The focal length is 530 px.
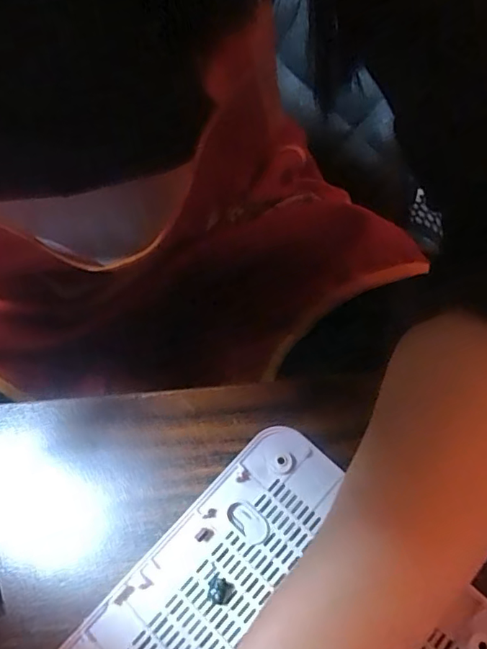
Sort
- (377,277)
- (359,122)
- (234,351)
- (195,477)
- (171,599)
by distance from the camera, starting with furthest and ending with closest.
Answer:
(359,122)
(234,351)
(377,277)
(195,477)
(171,599)

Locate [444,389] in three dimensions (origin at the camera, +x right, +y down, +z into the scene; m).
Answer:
(0.063, 0.020, 0.167)

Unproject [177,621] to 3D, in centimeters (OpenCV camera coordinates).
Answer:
(-2.4, 10.7, 18.8)

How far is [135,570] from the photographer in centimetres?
19.4

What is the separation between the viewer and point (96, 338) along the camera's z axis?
414 millimetres

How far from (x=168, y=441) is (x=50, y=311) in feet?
0.758

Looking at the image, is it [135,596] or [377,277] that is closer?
[135,596]

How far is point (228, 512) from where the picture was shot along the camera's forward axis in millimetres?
203

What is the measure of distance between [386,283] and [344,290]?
0.030 metres

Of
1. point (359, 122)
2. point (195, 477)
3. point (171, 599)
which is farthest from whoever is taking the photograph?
point (359, 122)

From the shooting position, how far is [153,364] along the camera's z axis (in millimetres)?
411

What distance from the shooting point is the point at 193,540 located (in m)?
0.199

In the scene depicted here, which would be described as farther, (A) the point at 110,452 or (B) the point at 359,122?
(B) the point at 359,122

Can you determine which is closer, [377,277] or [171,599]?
[171,599]

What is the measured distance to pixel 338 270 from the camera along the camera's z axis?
36.0 cm

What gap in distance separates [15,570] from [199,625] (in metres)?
0.076

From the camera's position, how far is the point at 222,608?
0.189 meters

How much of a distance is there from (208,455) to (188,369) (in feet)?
0.622

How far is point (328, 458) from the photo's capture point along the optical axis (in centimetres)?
20.9

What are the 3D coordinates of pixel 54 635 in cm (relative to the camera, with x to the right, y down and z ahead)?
(-6.9, 11.4, 19.1)

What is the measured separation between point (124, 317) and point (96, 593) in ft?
0.802

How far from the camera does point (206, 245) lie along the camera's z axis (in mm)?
400

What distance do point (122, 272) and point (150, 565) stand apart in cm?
26.0
